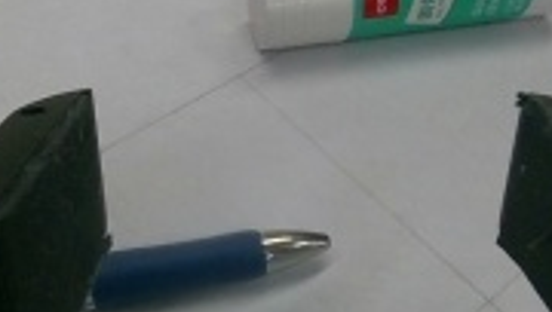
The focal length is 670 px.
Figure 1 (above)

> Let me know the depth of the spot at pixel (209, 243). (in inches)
Roughly 5.9 inches from the viewpoint.
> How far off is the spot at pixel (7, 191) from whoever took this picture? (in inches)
Depth: 3.1 inches.
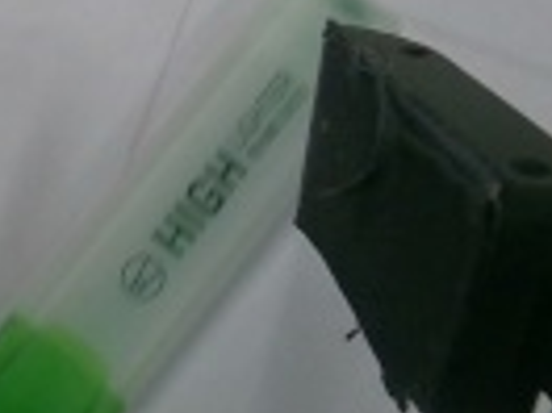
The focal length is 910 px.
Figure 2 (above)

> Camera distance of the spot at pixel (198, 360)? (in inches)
Roughly 6.3 inches from the viewpoint.
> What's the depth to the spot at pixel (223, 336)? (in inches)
6.4 inches, roughly.
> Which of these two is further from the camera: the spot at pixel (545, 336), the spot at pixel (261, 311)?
The spot at pixel (261, 311) is further.
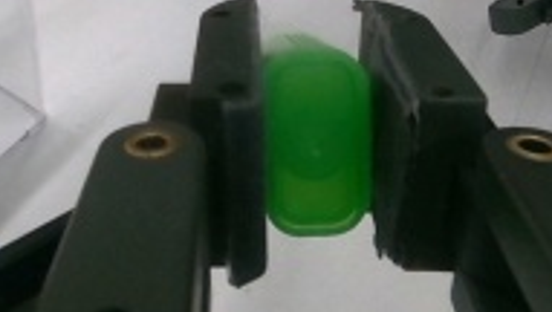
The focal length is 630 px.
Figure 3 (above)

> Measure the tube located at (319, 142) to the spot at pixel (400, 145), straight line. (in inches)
Close to 0.6 inches.
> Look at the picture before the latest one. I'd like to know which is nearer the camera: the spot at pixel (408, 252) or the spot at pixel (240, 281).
The spot at pixel (408, 252) is closest.
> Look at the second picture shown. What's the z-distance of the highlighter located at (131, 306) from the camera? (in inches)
5.8 inches or so.
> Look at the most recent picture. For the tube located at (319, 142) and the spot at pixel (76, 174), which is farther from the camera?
I think the spot at pixel (76, 174).
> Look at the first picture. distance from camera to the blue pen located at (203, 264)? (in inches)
That's 5.7 inches.
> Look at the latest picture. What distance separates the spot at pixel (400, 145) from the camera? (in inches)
It's about 3.6 inches away.
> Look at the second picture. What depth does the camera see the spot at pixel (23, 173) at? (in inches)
Somewhere near 6.2 inches.
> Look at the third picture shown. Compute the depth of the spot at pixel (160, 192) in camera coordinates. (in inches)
Roughly 2.8 inches.
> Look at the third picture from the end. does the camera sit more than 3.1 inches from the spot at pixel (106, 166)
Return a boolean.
True
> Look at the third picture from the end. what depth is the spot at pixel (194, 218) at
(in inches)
It's about 6.4 inches away.
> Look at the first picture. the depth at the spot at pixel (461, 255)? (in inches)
6.3 inches or so.
